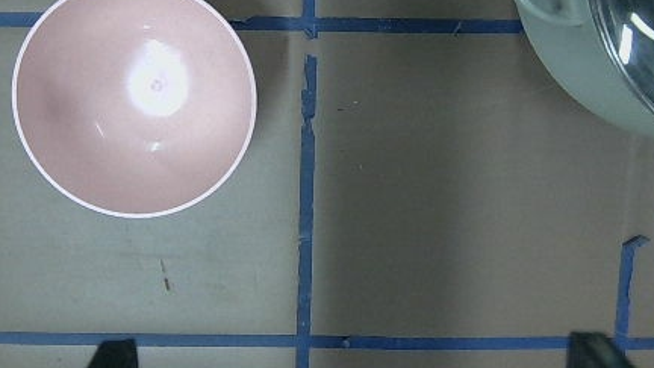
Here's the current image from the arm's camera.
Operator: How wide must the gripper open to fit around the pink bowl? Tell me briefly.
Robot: I'd say 0.148 m.
